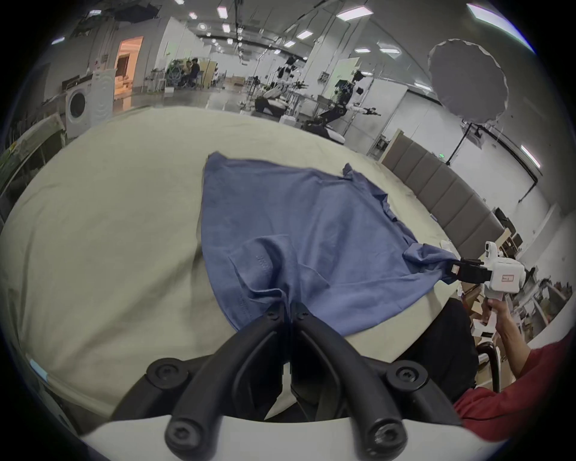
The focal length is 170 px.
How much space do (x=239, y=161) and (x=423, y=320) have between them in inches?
21.29

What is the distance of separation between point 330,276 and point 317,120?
2.852 metres

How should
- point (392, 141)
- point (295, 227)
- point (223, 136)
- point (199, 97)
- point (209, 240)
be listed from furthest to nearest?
point (199, 97)
point (392, 141)
point (223, 136)
point (295, 227)
point (209, 240)

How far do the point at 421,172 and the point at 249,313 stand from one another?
139.7 centimetres

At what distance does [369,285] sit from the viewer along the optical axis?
0.238m

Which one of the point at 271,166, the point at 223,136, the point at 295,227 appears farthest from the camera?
the point at 223,136

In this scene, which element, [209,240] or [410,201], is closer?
[209,240]

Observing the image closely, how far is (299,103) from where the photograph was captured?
3232 millimetres

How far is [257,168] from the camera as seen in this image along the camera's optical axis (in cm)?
37.4

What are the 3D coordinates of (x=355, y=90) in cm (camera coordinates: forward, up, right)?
(180.0, 206.6, 99.0)

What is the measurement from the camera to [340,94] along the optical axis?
2.032 metres

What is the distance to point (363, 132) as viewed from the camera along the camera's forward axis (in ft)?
8.883

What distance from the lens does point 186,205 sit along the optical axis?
0.234 meters

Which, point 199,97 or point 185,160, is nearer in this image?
point 185,160

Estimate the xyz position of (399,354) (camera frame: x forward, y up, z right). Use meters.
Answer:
(0.181, -0.192, 0.173)

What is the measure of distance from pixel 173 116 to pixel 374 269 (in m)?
0.899

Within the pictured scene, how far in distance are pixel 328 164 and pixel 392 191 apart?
0.421 metres

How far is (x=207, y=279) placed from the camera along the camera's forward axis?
17.5cm

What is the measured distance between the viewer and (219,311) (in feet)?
0.503

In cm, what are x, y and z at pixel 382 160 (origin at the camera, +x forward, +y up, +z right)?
(130.1, 63.6, 84.6)

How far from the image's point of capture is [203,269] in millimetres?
180

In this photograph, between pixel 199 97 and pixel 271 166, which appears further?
pixel 199 97

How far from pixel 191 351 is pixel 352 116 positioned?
4.001 metres
